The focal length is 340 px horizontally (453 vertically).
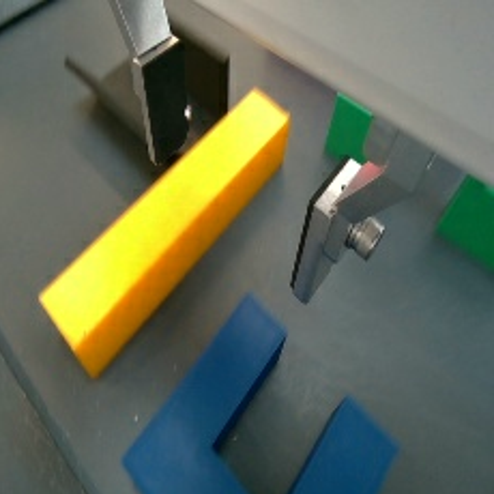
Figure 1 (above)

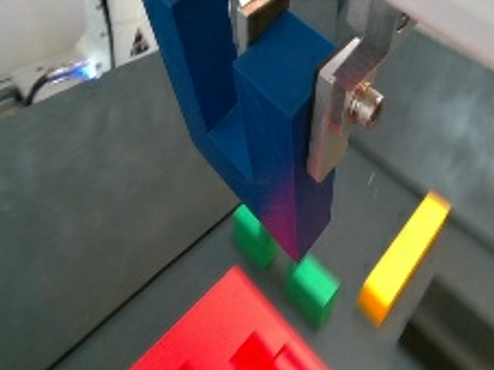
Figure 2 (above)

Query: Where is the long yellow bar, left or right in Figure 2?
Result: right
